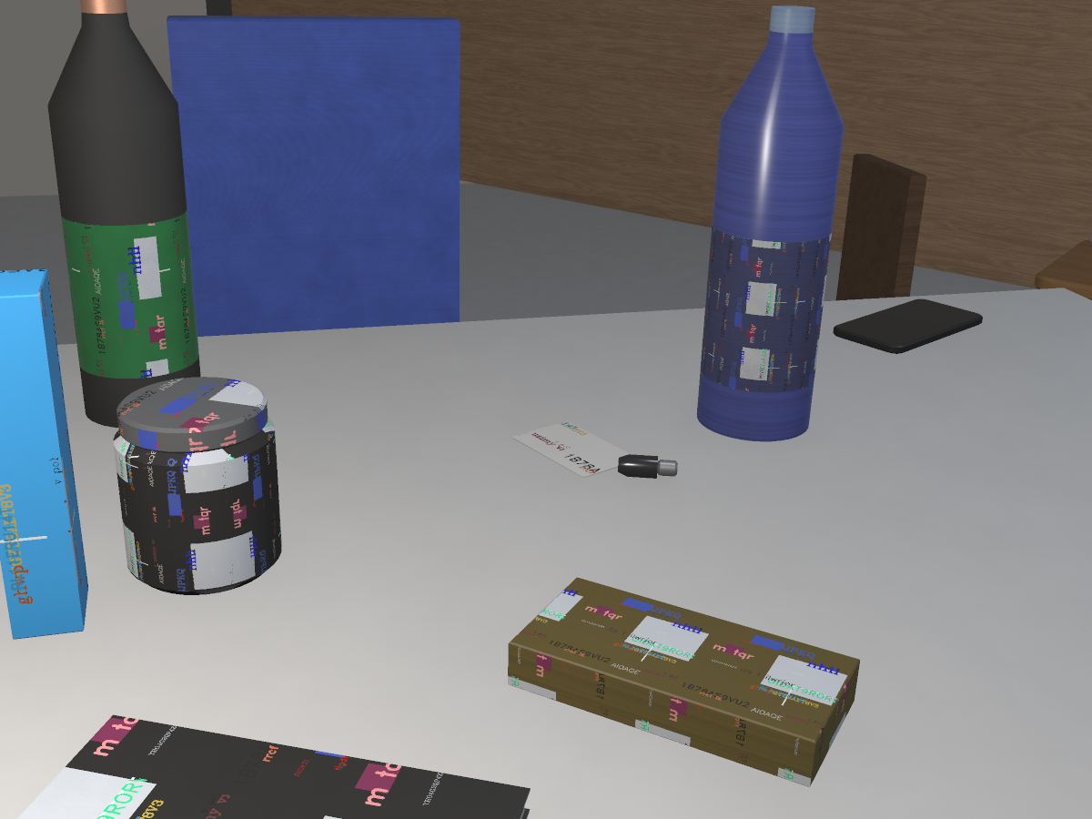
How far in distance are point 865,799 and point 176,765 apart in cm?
31.1

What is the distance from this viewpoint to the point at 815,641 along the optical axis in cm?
68.1

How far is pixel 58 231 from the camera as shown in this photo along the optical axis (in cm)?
440.0

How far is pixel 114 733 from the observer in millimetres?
569

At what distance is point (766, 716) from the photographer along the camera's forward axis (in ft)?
1.878

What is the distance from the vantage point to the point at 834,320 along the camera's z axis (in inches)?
47.95

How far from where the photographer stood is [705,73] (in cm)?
455.6

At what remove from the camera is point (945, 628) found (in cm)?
69.7

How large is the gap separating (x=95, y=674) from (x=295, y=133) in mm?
1685

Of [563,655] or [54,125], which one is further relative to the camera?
[54,125]

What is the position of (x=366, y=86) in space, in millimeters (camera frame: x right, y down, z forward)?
(-319, -572, 2184)

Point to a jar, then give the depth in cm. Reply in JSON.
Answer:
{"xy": [197, 484], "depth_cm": 67.5}

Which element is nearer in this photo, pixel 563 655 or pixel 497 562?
pixel 563 655

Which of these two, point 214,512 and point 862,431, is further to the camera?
point 862,431

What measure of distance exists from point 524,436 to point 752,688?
1.226 feet

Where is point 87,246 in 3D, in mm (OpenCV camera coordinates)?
(-325, -116, 874)

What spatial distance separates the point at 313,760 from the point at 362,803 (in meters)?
0.038

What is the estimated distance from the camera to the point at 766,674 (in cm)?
60.4
